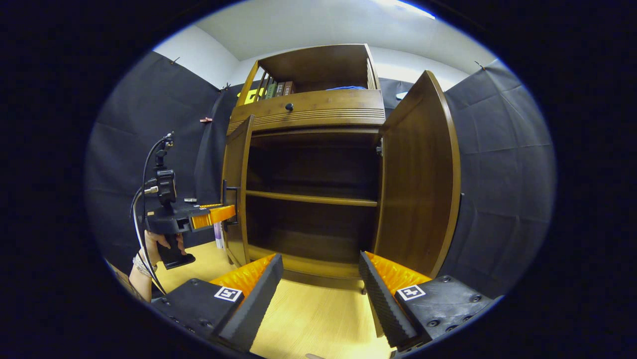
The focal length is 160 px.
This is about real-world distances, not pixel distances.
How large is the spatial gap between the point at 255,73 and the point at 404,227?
957 mm

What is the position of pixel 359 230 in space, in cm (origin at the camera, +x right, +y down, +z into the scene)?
(19.3, 25.3, 71.6)

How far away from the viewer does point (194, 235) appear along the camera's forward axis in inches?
31.84

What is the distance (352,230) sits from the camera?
0.72 metres

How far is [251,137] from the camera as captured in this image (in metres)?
0.50

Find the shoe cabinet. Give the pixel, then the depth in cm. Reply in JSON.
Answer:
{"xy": [308, 107], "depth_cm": 43.7}

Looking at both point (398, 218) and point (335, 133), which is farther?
point (335, 133)

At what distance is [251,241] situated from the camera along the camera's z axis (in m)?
0.64

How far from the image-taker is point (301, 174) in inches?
29.66

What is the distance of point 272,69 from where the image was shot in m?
0.67

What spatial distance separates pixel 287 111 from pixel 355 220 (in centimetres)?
59.9

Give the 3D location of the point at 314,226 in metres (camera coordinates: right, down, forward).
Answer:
(-0.024, 0.241, 0.756)

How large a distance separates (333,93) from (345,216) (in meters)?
0.59

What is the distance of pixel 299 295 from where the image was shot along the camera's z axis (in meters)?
0.41

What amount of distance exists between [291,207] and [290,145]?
339 mm

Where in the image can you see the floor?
(308, 323)

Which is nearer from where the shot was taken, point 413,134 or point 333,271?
point 413,134

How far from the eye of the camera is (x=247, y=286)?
0.262 feet

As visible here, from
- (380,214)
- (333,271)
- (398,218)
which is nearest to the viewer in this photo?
(398,218)
